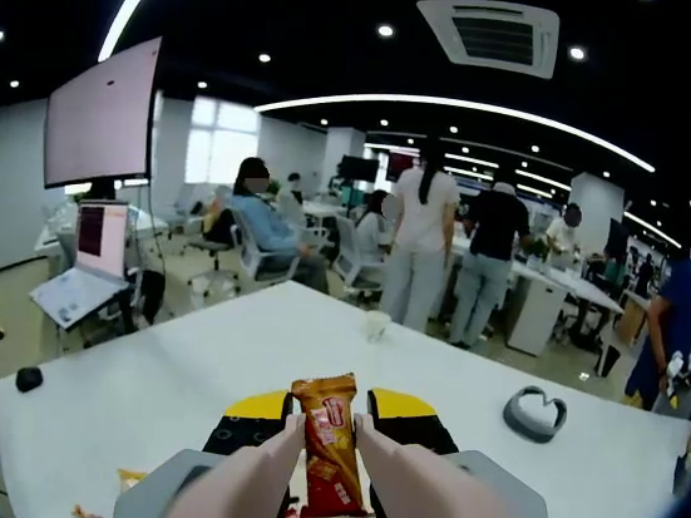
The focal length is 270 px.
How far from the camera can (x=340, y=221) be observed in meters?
2.208

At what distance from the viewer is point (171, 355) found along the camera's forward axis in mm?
517

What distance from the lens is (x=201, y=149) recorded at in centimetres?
411.6

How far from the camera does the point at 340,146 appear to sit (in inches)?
230.53

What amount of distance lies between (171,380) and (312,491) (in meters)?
0.541

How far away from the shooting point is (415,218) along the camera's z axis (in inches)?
65.75

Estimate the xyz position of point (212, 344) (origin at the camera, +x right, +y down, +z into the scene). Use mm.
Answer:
(-346, 222, 606)

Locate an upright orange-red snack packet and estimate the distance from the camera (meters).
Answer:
[329,449], 0.092 meters

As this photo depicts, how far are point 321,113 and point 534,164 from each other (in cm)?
505.6

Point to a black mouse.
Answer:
[29, 380]

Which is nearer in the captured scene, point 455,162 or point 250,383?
point 250,383

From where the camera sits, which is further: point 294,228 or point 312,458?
point 294,228

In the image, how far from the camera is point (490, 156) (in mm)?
5192

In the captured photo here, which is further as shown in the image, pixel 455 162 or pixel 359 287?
pixel 455 162

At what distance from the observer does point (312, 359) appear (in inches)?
25.00

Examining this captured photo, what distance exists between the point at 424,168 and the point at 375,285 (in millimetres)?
986

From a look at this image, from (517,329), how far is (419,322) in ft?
3.834

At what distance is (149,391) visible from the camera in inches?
15.38

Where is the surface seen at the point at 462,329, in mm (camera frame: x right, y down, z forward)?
(1010, 594, 2076)
